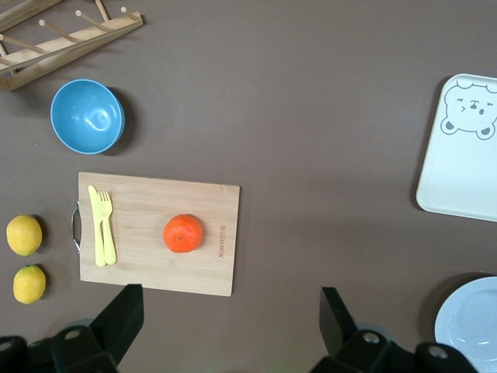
Prompt: With the camera held level facing south, which way from centre lies the cutting board at column 145, row 202, west or east? Answer in JSON.
Response: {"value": "east"}

Prompt: When sorting by increasing size, is it an error if the cutting board at column 145, row 202 comes later than the orange at column 183, row 232? Answer in JSON.
Response: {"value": "no"}

Prompt: If the orange at column 183, row 232 and the cutting board at column 145, row 202 were each laid flat in a case, which would need the shorter case, the cutting board at column 145, row 202 or the orange at column 183, row 232? Answer in JSON.
Response: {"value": "the orange"}

